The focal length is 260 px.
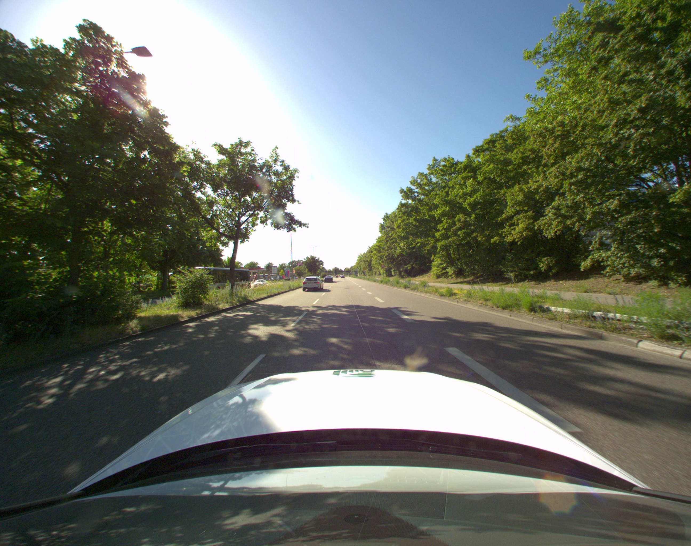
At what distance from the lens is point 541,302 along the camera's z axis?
8602 millimetres

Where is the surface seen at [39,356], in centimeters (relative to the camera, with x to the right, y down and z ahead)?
(-578, 155, 480)

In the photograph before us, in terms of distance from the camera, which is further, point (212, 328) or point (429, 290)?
point (429, 290)

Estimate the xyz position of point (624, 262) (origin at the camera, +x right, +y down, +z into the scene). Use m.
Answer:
(10.56, -0.33, 9.97)

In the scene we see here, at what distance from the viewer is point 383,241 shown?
170ft

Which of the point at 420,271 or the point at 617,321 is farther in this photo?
the point at 420,271

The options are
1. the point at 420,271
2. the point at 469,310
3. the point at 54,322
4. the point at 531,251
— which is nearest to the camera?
the point at 54,322

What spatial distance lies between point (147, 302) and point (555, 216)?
15.5m

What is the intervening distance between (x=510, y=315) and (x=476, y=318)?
1320mm

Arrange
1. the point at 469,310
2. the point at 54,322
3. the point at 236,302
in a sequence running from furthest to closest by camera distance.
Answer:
the point at 236,302 > the point at 469,310 > the point at 54,322

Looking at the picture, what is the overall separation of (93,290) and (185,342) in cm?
342

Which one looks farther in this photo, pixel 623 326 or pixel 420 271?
pixel 420 271

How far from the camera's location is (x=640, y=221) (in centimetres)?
919

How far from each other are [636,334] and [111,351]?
35.7 feet

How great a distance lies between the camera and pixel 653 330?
16.3 feet

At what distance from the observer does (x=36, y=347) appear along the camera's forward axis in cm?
508

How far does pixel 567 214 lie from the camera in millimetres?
9877

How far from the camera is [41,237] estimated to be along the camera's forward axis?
227 inches

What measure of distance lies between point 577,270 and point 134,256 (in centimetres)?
2017

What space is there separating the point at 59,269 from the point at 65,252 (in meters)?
0.46

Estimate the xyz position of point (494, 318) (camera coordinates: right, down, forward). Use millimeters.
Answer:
(4562, 1484, 8169)

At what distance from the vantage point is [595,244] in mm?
13003

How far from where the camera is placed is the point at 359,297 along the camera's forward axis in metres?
16.9
